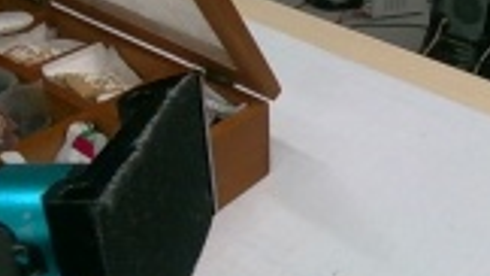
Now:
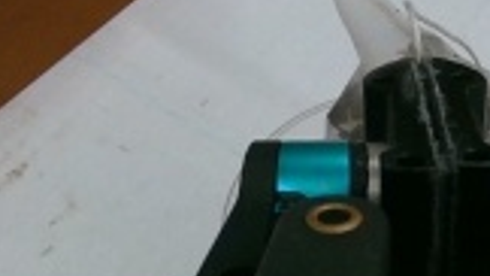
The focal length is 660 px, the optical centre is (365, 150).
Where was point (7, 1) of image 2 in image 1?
hidden
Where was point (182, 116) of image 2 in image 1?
out of view
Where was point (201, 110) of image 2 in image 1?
out of view
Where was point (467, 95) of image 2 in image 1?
moved
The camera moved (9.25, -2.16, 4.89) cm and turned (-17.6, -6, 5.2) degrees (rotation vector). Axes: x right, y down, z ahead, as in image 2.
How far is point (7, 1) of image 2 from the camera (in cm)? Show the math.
In image 1: hidden, so can't triangulate
Depth by eye ≈ 27.9 cm
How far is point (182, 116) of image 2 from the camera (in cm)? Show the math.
In image 1: out of view, so can't triangulate
Depth by eye ≈ 28.8 cm
